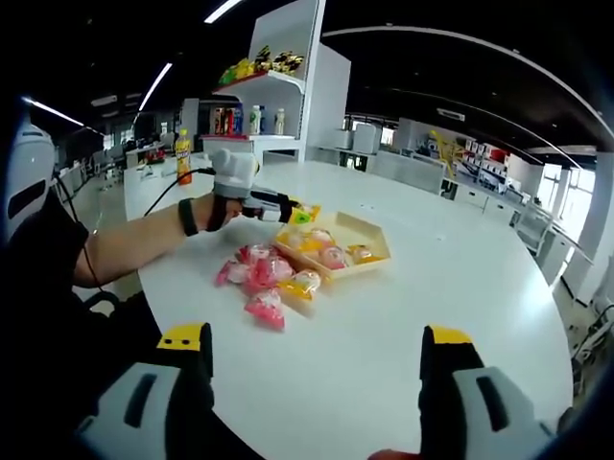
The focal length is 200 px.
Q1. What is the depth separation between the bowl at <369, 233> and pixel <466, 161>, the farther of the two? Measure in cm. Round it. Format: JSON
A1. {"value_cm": 463}

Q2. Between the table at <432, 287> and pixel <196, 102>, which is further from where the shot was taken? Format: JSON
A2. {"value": "pixel <196, 102>"}

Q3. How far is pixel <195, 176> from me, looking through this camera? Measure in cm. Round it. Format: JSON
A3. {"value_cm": 78}

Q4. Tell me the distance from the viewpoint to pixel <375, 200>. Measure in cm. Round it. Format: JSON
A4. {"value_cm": 69}

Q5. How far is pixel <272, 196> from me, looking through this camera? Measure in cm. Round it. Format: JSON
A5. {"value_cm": 35}

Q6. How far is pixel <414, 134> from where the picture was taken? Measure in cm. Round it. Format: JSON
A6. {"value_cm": 524}

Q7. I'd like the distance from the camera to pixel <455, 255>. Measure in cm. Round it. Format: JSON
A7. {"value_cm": 40}

